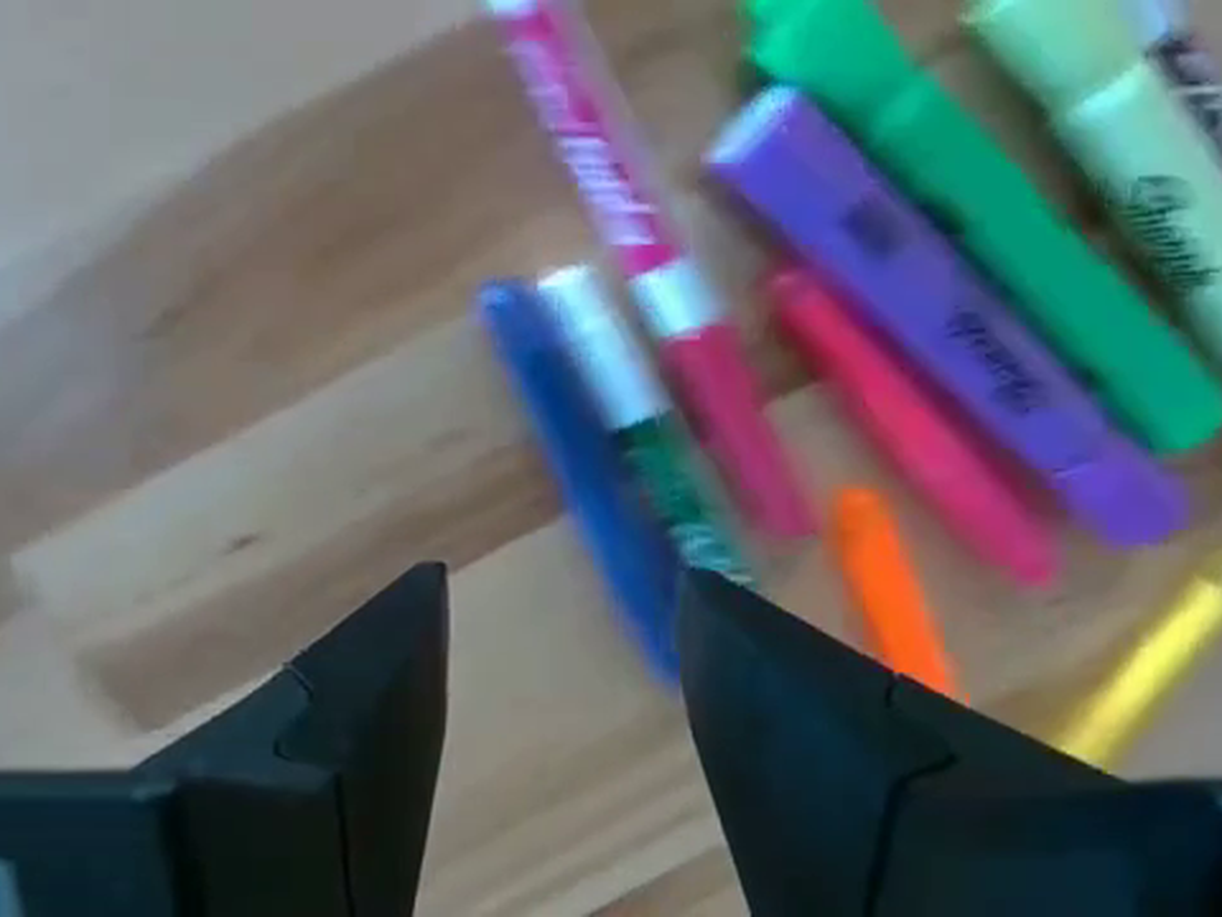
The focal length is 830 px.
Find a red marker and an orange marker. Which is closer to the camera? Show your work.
Red marker: pixel (551, 49), depth ≈ 13.9 cm
Orange marker: pixel (884, 584), depth ≈ 16.8 cm
Depths: 13.9 < 16.8
Closer to the camera: red marker
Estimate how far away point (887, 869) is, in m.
0.060
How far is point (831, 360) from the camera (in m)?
0.156
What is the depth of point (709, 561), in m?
0.161
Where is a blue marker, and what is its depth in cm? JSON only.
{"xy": [630, 548], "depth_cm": 15.9}
